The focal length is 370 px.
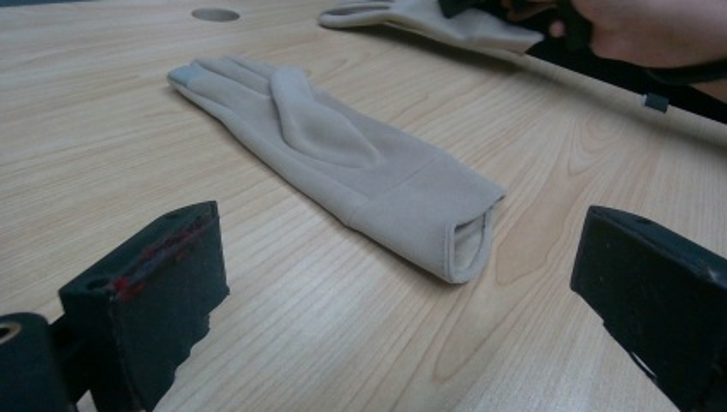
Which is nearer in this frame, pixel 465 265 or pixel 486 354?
pixel 486 354

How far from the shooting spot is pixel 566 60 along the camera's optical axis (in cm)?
43.9

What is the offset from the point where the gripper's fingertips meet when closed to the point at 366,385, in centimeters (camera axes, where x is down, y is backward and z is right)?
(5.4, -1.3, -0.9)

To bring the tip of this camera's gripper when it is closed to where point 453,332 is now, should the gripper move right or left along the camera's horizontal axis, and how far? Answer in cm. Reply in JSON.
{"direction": "right", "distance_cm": 2.6}

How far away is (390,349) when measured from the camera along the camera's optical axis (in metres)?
0.137

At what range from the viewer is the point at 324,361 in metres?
0.130

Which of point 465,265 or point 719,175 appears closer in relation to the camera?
point 465,265

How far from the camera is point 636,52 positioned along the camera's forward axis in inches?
12.57

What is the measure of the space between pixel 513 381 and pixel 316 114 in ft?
0.586

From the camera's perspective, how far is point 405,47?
1.345ft

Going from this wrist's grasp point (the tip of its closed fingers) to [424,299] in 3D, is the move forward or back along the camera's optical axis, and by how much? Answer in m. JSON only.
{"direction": "forward", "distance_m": 0.044}

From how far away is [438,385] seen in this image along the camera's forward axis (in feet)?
0.424

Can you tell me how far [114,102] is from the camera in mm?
240

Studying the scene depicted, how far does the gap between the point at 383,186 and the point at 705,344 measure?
0.154m

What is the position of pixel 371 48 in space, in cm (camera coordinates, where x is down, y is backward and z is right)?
(-16.4, -38.8, 1.0)

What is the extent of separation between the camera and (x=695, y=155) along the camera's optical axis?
0.302 metres

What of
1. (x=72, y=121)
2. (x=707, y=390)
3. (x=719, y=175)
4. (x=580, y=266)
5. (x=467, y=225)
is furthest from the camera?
(x=719, y=175)

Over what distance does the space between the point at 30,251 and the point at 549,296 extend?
8.64 inches

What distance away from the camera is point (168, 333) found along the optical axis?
0.067m

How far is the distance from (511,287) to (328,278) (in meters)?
0.083

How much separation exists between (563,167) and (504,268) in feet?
0.404

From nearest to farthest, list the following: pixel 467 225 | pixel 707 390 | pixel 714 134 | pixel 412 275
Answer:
pixel 707 390, pixel 412 275, pixel 467 225, pixel 714 134

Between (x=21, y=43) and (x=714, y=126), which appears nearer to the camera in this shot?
(x=21, y=43)

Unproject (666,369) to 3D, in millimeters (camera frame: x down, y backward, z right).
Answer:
(31, -69, 57)

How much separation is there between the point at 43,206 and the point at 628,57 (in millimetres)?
433

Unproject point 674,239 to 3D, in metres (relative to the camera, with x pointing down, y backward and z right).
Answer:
(0.007, -0.071, 0.061)

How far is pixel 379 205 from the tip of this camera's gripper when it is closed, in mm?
79
